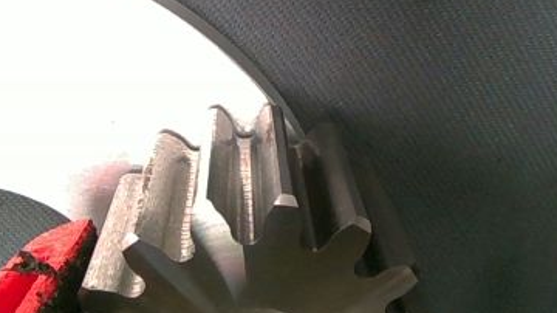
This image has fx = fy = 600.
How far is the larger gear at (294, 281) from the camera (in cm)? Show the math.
True size ≈ 4.3 cm
Opposite edges: (85, 281), (415, 281)
Size in pixels = 415 − 85 = 330 px
Distance = focal length × true size ÷ size in pixels = 600 × 4.3 ÷ 330 = 7.8 cm
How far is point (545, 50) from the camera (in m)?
0.11
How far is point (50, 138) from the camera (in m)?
0.10
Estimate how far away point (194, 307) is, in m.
0.08
